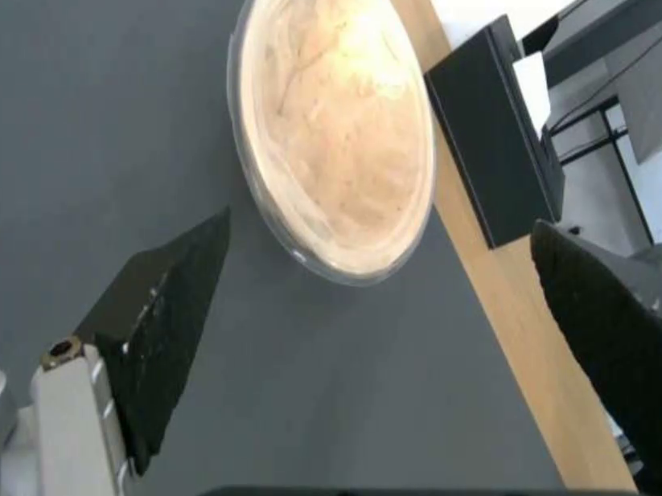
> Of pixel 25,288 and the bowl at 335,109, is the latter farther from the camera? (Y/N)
Y
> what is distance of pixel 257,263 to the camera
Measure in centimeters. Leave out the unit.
24.8
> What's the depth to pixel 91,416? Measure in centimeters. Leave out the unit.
6.7
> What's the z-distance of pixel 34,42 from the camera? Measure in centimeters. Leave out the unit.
18.7
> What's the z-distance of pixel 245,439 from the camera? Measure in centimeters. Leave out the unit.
21.7
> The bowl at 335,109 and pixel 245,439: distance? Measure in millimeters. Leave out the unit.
183
